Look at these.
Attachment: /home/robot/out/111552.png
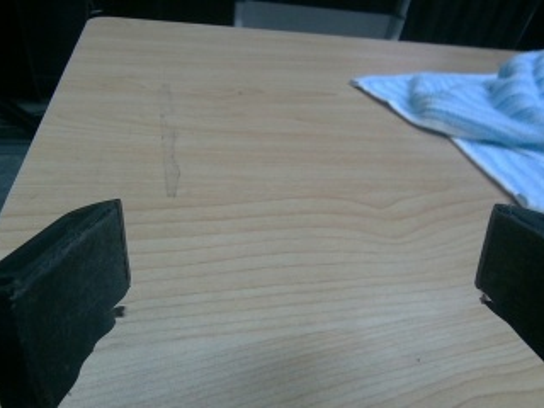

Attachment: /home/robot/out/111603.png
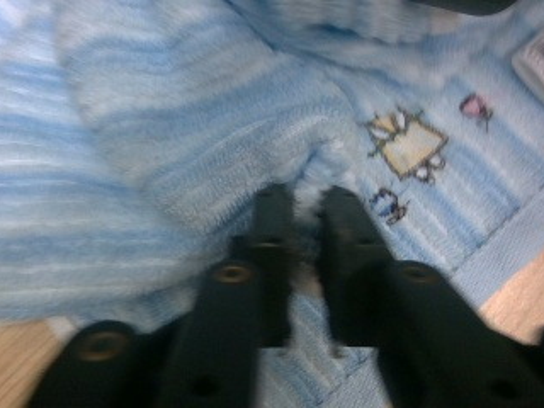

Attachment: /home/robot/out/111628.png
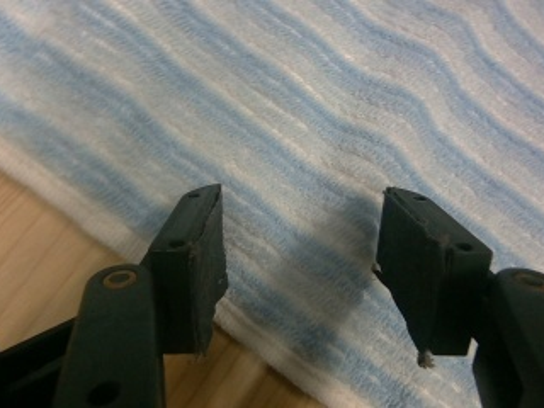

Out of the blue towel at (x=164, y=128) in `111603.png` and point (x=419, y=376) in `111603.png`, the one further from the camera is the blue towel at (x=164, y=128) in `111603.png`.
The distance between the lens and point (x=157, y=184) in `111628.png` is 125 mm.
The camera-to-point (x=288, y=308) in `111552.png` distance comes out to 158 mm.
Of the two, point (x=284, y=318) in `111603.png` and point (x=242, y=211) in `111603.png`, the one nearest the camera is point (x=284, y=318) in `111603.png`.
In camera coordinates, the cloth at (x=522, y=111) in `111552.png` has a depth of 317 mm.
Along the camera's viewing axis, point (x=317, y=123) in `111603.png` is 109 mm out.
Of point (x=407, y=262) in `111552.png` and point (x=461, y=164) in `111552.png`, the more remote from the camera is point (x=461, y=164) in `111552.png`.
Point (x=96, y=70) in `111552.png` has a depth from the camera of 314 mm.
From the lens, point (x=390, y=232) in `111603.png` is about 111 mm away.
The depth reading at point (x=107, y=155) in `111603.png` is 118 mm.
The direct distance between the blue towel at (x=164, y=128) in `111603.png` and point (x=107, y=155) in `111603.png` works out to 20 mm.
